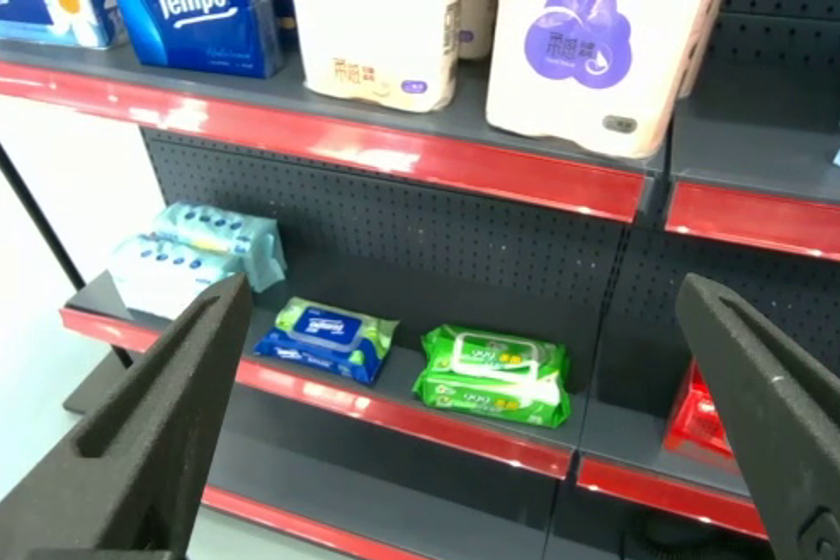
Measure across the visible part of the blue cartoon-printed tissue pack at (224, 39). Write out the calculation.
Physical size: about 15.2 cm
Opposite edges: (131, 39), (278, 39)
Size in the image = 278 - 131 = 147 px
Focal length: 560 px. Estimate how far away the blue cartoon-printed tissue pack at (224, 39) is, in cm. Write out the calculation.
Distance from the camera = focal length * physical size / size in the image = 560 * 15.2 / 147 = 57.9 cm
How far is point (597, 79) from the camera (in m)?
0.420
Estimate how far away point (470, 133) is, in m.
0.473
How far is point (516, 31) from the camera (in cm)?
43.0
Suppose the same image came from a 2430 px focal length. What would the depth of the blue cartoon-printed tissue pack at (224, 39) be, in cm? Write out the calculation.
Distance from the camera = focal length * physical size / size in the image = 2430 * 15.2 / 147 = 251.3 cm
